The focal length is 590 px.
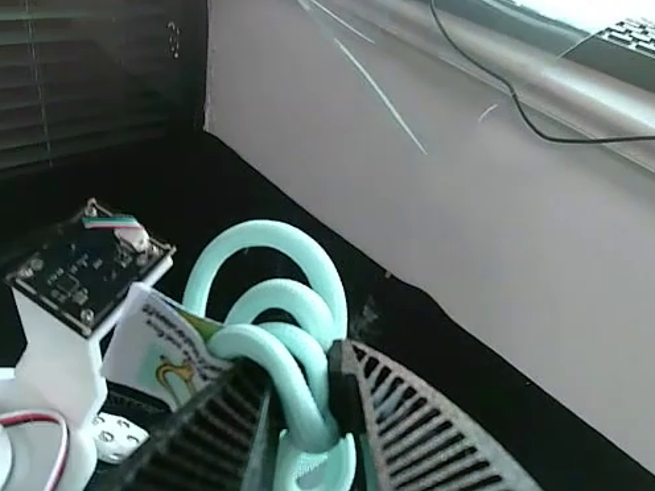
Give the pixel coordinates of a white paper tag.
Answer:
(163, 346)

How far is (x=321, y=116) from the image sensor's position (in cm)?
61.0

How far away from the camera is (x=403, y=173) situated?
0.55m

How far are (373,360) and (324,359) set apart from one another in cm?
1.2

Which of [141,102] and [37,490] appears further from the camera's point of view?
[141,102]

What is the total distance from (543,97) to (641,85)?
67mm

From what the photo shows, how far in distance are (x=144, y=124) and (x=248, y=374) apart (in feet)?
2.26

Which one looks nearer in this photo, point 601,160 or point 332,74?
point 601,160

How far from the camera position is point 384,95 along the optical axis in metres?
0.53

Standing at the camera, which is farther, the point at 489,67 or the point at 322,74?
the point at 322,74

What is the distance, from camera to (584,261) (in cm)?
44.8

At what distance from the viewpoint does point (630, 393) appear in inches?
18.19

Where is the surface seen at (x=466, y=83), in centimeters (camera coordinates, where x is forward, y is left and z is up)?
(46.1, -10.9, 12.6)

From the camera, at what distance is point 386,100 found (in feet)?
1.75

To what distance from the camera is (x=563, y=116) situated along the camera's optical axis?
39.1cm

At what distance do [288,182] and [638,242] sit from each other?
39.5cm

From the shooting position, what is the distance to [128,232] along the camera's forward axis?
7.96 inches

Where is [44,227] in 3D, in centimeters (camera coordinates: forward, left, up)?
(59.8, 27.2, 1.7)
